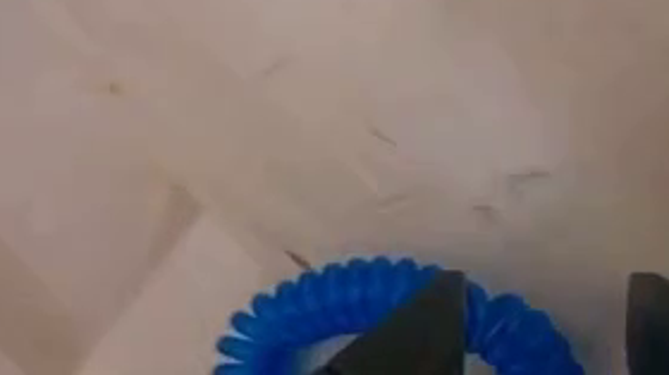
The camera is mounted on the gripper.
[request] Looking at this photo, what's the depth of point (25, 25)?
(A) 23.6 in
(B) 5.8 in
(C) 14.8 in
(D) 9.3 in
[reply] (B) 5.8 in
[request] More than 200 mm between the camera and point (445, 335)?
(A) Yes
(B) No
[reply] (B) No
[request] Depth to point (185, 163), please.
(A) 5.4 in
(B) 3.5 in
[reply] (A) 5.4 in
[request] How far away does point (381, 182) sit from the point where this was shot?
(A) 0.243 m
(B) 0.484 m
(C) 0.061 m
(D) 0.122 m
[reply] (D) 0.122 m
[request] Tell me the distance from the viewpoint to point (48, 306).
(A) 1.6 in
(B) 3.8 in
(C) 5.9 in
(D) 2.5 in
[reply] (C) 5.9 in
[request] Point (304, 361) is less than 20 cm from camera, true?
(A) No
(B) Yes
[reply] (B) Yes
